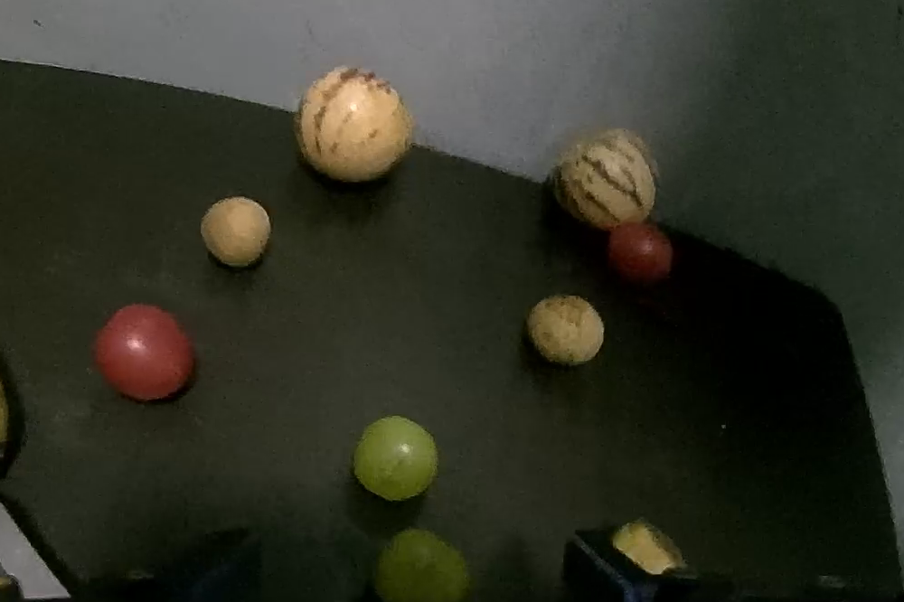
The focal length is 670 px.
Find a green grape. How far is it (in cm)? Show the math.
Position in the image: (394, 460)
Edge pixels: (359, 440), (434, 478)
Apparent span = √((434 − 359)² + (478 − 440)²) = 84 px
Physical span ≈ 2.6 cm
Distance = focal length × physical span ÷ apparent span = 670 × 2.6 ÷ 84 = 20.7 cm
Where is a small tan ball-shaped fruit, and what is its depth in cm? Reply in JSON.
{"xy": [353, 121], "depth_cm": 26.6}
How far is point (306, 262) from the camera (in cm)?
26.7
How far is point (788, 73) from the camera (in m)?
0.263
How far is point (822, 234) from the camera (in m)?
0.327
